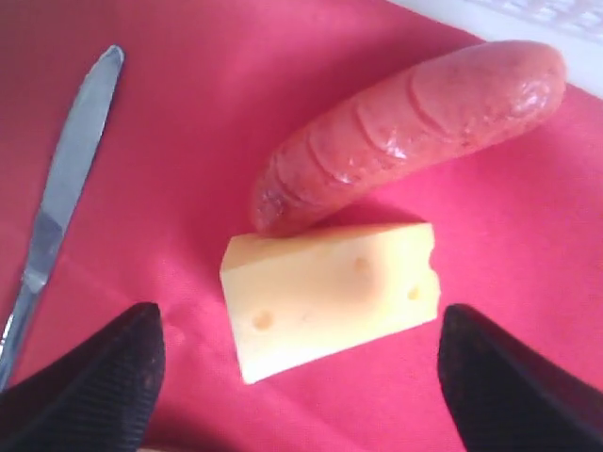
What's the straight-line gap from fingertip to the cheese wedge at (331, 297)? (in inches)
0.7 inches
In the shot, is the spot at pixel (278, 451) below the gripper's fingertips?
yes
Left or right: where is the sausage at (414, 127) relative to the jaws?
right
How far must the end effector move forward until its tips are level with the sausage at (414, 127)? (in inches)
0.9 inches
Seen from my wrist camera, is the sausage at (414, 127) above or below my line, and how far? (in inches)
2.0 inches up
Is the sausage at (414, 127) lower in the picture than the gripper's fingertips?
no
